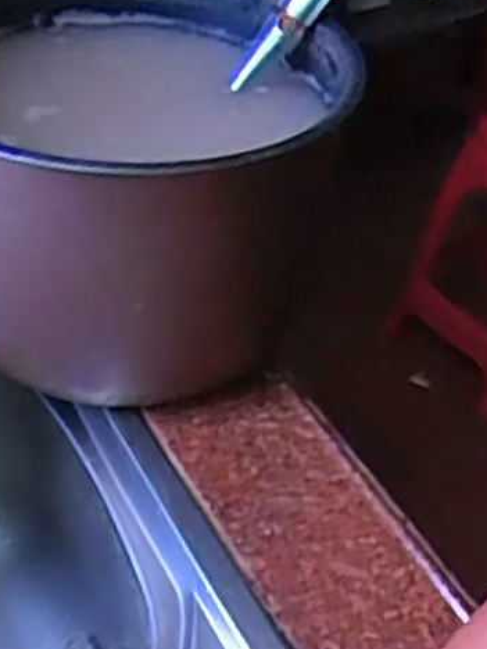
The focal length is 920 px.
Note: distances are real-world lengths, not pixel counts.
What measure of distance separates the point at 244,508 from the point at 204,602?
2.21 inches

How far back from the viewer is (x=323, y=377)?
6.143 ft

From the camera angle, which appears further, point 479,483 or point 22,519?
point 479,483

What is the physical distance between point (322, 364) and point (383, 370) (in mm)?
124

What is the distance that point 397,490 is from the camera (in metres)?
1.882

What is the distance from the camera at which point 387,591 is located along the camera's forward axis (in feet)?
1.374

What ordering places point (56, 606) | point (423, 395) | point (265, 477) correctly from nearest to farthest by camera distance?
point (265, 477)
point (56, 606)
point (423, 395)

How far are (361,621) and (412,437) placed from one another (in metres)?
1.520

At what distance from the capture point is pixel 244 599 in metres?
0.407

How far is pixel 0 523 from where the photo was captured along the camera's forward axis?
0.607 m

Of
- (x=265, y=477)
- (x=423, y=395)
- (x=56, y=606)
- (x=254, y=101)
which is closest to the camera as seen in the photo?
(x=265, y=477)

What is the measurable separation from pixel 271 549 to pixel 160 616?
0.201 feet

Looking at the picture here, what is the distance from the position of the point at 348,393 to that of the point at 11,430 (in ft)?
4.330

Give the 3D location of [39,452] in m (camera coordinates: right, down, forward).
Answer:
(-0.137, 0.087, 0.617)

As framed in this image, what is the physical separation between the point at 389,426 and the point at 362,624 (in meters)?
1.502

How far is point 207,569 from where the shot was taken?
0.416 metres

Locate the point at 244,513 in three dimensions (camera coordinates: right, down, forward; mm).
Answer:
(1, 93, 446)

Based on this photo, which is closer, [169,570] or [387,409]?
[169,570]

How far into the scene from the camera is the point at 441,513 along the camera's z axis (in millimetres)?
1933

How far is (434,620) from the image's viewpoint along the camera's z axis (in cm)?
40.9

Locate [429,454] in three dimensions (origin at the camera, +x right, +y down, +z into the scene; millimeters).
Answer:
(387, 270, 1904)

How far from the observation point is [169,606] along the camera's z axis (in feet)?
1.357

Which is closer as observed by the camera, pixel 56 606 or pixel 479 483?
pixel 56 606
